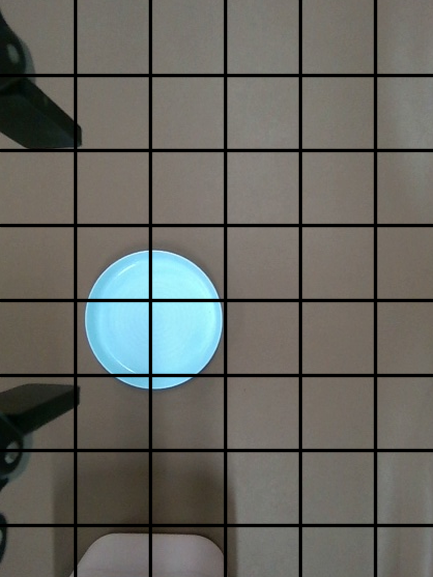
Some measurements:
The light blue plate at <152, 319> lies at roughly 552 mm from the camera.
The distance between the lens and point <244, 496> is 551 mm.
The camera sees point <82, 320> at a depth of 560 mm.
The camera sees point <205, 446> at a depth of 553 mm.
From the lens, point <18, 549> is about 559 mm away.
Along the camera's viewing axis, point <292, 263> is 551 mm out.
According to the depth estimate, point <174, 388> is 555 mm from the camera.
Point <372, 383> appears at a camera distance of 547 mm.
